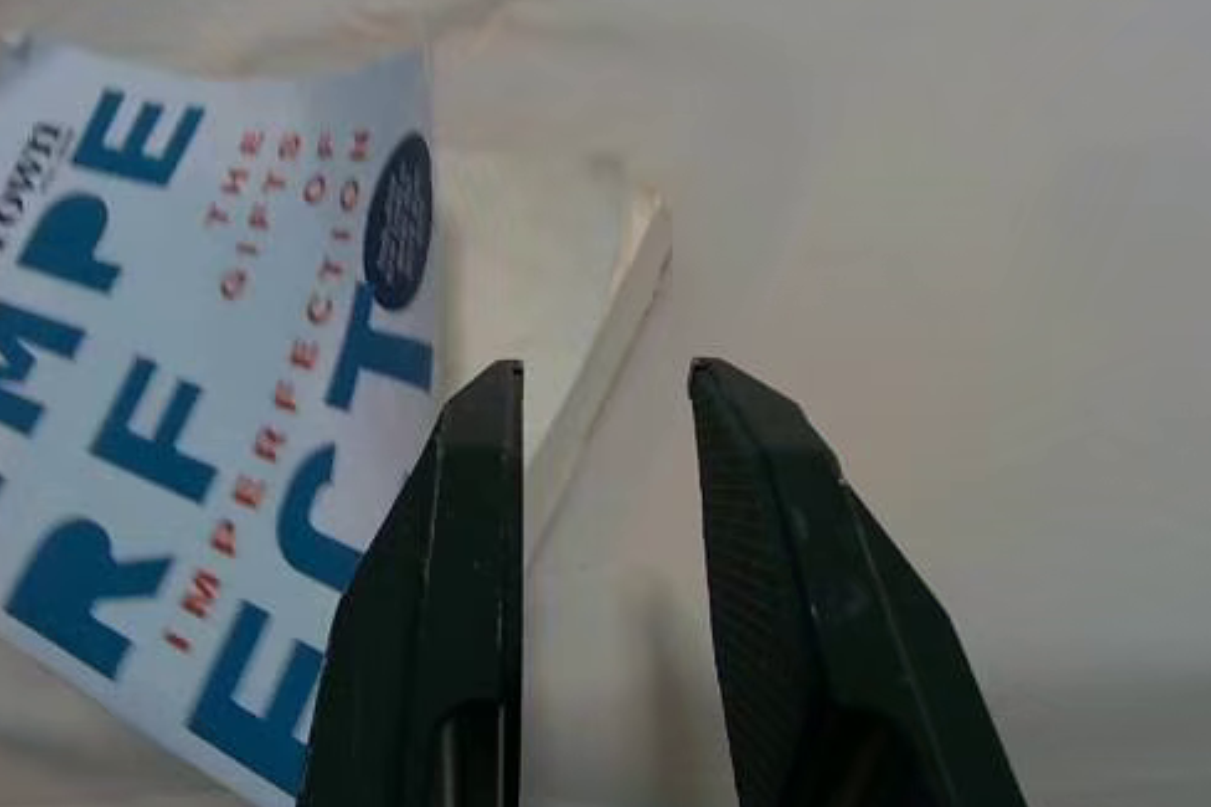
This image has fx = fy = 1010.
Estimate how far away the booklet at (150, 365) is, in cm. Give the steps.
True size ≈ 14.7 cm
Opposite edges: (45, 661), (252, 81)
Size in the image = √((252 − 45)² + (661 − 81)²) = 616 px
Distance from the camera = focal length × true size ÷ size in the image = 1010 × 14.7 ÷ 616 = 24.1 cm
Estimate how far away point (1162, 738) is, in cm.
16.1
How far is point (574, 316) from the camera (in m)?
0.212
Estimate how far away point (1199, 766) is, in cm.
16.1
